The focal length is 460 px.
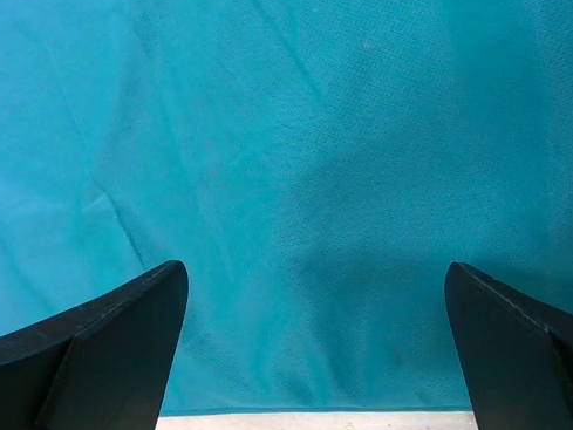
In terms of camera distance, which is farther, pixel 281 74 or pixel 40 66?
pixel 40 66

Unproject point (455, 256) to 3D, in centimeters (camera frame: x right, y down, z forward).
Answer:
(6.3, 1.5, 16.8)

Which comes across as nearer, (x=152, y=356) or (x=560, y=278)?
(x=152, y=356)

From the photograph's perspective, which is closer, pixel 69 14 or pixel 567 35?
pixel 567 35

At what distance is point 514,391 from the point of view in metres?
0.09

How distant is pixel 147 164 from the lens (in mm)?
250

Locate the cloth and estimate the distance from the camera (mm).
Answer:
(297, 103), 199 mm

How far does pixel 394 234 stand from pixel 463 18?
0.08 meters

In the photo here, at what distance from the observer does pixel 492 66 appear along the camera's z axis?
154 mm

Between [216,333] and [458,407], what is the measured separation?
11.8 centimetres

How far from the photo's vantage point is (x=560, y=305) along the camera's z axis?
150 millimetres

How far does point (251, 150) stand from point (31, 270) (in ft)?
0.63

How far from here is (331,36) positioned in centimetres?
18.7

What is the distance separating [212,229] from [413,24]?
130mm

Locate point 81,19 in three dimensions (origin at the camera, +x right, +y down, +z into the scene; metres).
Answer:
(-0.117, -0.112, 0.268)

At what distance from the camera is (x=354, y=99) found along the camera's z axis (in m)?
0.18

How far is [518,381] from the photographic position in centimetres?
9.0

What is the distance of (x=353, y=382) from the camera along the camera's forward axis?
0.20 meters
